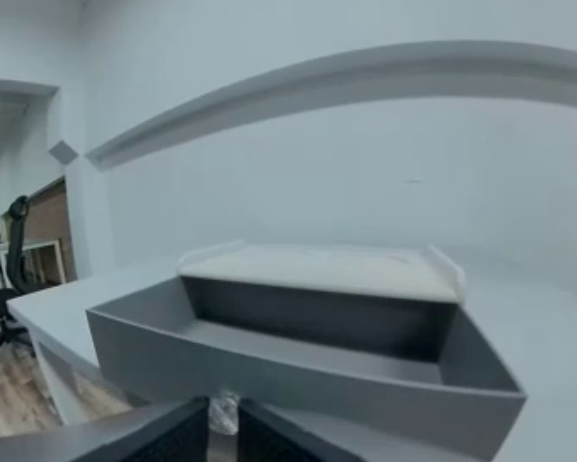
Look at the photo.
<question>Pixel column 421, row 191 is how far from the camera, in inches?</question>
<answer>It's 39.0 inches away.</answer>
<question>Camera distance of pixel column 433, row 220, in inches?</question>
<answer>The depth is 38.7 inches.</answer>
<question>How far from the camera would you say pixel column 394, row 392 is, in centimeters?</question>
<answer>It's about 9.0 centimeters away.</answer>
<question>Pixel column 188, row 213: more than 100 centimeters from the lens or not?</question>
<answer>yes</answer>
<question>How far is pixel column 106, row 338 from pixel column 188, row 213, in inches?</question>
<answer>They're about 56.1 inches apart.</answer>
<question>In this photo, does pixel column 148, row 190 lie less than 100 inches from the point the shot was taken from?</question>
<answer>yes</answer>
